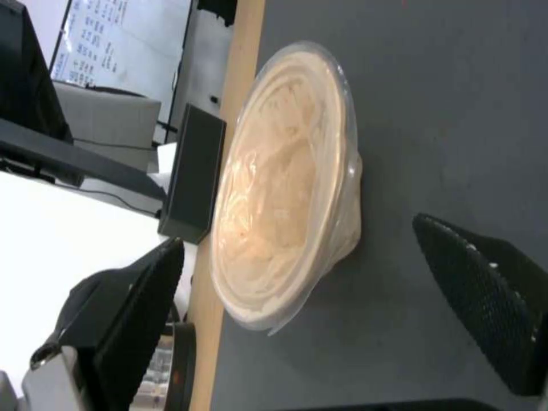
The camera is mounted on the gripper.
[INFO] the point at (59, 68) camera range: 2096 mm.
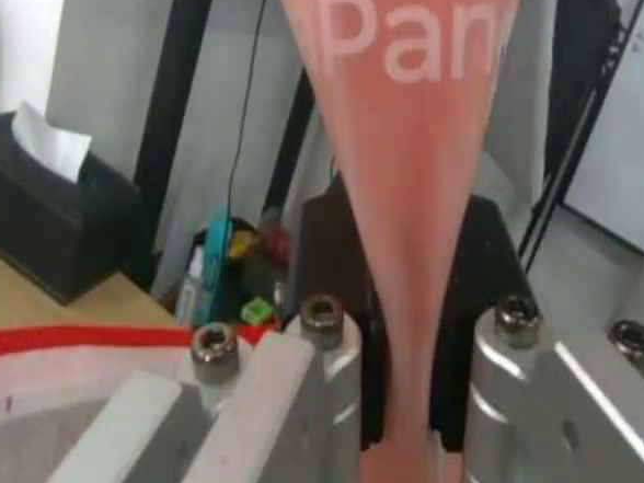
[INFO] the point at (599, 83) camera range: 1537 mm.
